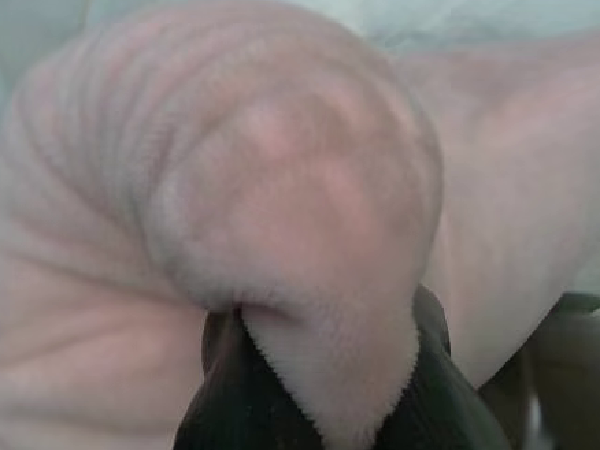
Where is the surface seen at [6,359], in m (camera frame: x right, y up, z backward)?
(-0.065, -0.030, -0.120)

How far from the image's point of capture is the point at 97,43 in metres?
0.105

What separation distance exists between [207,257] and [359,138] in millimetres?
22

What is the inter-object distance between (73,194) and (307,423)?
0.248ft

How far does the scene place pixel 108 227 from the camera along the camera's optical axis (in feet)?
0.353

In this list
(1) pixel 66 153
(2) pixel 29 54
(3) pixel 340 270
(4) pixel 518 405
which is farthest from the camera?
(2) pixel 29 54

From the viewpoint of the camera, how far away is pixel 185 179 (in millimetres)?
64

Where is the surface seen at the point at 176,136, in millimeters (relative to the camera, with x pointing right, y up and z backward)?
(-16, 11, -72)

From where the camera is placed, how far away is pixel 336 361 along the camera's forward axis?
0.057m

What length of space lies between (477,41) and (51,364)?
666 mm

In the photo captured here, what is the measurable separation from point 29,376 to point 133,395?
0.025 m

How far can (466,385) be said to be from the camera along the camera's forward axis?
0.059 metres

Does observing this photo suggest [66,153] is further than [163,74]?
Yes

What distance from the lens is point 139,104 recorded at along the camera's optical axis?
8.6 cm

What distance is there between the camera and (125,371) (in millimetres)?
112

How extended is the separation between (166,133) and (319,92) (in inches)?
0.82

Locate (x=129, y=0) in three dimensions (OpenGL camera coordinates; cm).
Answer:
(-22.5, 29.5, -75.1)

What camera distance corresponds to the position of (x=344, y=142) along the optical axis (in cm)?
6.4

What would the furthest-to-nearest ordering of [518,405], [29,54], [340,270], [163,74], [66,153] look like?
[29,54], [518,405], [66,153], [163,74], [340,270]

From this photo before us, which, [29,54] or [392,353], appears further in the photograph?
[29,54]

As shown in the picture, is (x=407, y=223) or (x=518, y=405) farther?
(x=518, y=405)

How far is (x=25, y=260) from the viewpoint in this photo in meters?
0.117
